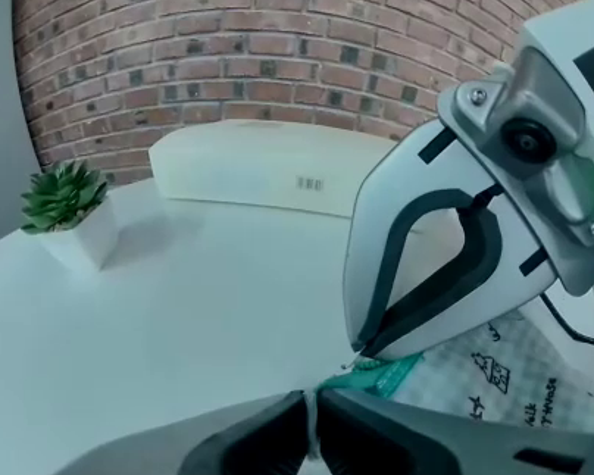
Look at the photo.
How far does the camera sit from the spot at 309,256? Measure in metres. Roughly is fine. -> around 0.19 m
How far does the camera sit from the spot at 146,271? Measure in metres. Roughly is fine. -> around 0.16 m
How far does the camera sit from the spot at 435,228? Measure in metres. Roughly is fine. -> around 0.25 m
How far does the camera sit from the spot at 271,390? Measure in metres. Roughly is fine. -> around 0.10 m
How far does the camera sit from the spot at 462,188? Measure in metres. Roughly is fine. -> around 0.08 m
